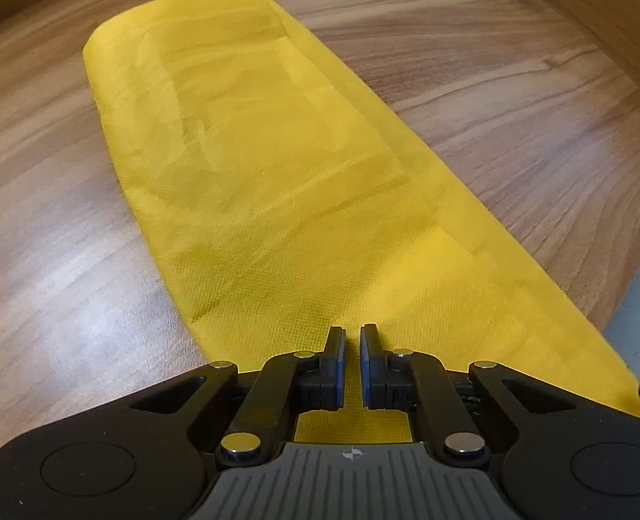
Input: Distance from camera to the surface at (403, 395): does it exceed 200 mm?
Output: no
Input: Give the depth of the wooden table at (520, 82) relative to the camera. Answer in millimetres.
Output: 276
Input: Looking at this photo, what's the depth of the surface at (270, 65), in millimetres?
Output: 203
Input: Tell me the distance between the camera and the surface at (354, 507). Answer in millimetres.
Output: 47
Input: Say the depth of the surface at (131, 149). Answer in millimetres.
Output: 167
